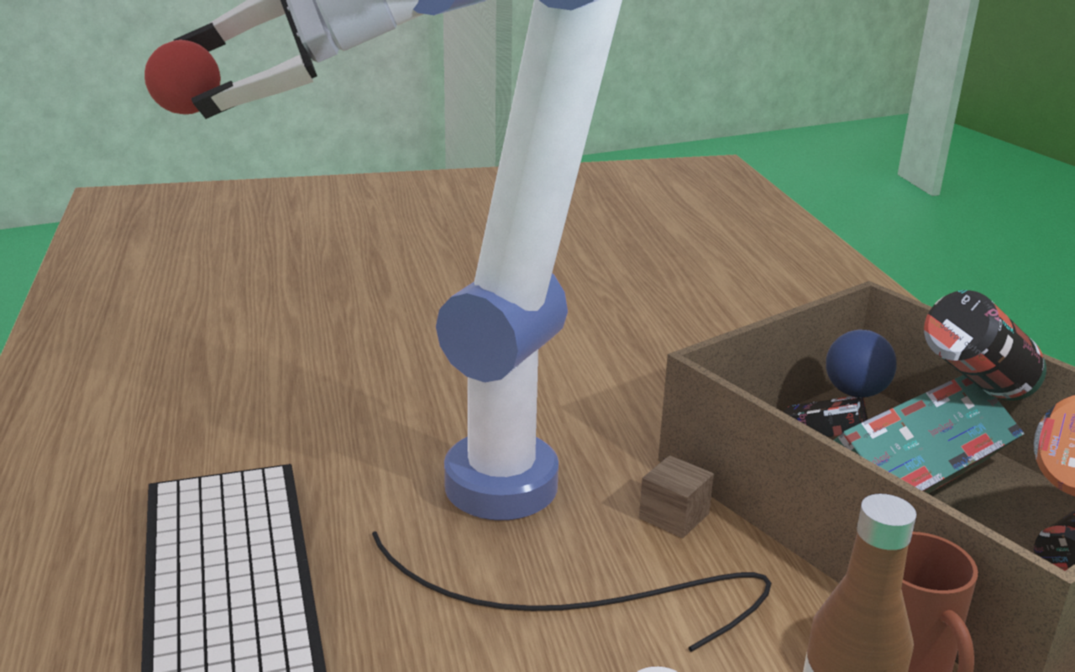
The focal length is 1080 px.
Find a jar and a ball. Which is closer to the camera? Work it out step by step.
Jar: pixel (985, 345), depth ≈ 90.7 cm
Ball: pixel (861, 364), depth ≈ 102.6 cm
Comparison: 90.7 < 102.6
Closer to the camera: jar
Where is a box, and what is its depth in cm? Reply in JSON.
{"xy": [831, 414], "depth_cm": 100.5}
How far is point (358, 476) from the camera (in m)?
1.03
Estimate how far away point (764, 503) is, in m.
0.96
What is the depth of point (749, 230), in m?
1.63
